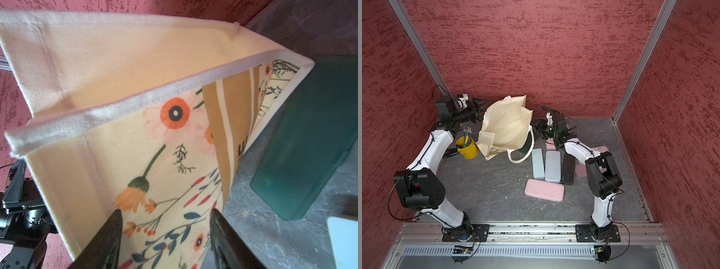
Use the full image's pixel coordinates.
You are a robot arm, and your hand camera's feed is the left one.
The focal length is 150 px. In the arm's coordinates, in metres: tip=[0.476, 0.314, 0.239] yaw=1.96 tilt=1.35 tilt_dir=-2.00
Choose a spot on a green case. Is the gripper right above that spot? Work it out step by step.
Green case: at (326, 140)
Where the gripper would land: (163, 219)
Gap right in the picture ≈ 0.001 m
Gap up in the picture ≈ 0.066 m
Picture right, in the arm's axes = (cos(yaw), sin(yaw)) = (cos(1.96), sin(1.96)) = (-0.379, 0.925)
Picture up, in the arm's axes = (-sin(yaw), cos(yaw)) = (-0.925, -0.379)
Move = gap right × picture right + gap up × picture up = 0.001 × (-0.379, 0.925) + 0.066 × (-0.925, -0.379) = (-0.061, -0.024) m
Target = tip + move = (0.476, 0.314) + (-0.061, -0.024) = (0.415, 0.290) m
Length of the move = √((-0.061)² + (-0.024)²) = 0.066 m
Lined up (within 0.02 m)? 0.066 ≥ 0.02, so no
